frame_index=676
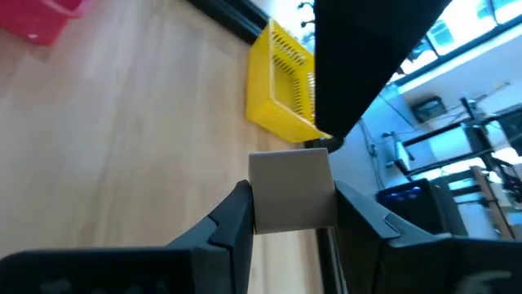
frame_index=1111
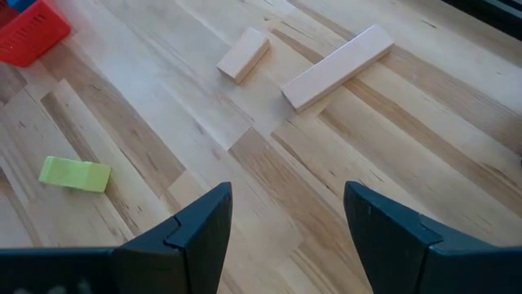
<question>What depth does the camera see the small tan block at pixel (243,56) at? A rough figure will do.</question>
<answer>29 cm</answer>
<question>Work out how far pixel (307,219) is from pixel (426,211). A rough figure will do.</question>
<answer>11 cm</answer>
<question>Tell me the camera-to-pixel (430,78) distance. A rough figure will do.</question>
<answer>26 cm</answer>
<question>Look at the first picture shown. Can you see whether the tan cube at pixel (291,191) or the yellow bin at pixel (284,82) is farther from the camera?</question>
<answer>the yellow bin</answer>
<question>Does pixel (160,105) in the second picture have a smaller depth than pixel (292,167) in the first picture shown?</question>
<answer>no</answer>
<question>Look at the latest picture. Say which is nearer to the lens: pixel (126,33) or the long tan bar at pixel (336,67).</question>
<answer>the long tan bar at pixel (336,67)</answer>
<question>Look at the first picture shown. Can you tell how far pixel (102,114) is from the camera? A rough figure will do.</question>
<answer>21 cm</answer>
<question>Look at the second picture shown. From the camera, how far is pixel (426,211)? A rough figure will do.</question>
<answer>23 cm</answer>
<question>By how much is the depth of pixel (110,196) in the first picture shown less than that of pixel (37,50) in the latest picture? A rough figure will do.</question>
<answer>18 cm</answer>
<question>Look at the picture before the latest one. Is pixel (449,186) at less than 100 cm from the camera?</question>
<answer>no</answer>
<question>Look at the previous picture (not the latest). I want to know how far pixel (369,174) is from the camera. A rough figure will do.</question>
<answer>275 cm</answer>
